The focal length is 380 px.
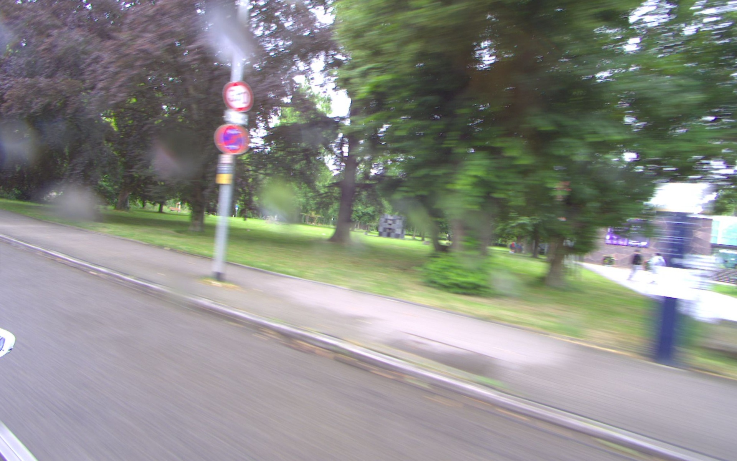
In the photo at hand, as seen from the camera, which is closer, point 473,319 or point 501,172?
point 473,319

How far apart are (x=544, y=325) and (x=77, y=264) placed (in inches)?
415

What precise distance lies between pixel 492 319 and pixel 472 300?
1.62 m

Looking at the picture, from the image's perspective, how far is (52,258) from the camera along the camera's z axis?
9.71 meters

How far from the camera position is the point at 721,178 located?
1248 centimetres

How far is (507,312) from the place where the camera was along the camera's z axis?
24.4 feet

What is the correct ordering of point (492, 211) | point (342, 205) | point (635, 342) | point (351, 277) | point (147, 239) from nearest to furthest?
1. point (635, 342)
2. point (492, 211)
3. point (351, 277)
4. point (147, 239)
5. point (342, 205)

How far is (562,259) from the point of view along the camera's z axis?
473 inches

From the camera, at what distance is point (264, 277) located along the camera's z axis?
9.34 metres

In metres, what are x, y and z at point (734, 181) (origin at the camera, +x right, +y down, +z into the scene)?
(11.62, -1.82, 12.09)

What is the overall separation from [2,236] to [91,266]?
19.7 ft

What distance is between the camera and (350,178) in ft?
75.3

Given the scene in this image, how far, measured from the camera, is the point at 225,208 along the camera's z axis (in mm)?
30077

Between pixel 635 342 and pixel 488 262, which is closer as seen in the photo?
pixel 635 342

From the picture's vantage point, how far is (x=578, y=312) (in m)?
8.29

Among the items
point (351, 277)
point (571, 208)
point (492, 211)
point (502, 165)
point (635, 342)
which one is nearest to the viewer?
point (635, 342)

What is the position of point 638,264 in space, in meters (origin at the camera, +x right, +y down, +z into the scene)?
(15.53, 1.34, 21.91)

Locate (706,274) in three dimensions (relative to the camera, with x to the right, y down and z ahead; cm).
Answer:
(715, 68, 805)

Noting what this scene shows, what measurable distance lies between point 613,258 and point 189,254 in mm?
52636

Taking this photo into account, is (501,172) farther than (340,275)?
No

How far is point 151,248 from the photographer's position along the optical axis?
480 inches

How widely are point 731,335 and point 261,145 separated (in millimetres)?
18506

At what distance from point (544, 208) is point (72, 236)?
15.9 meters
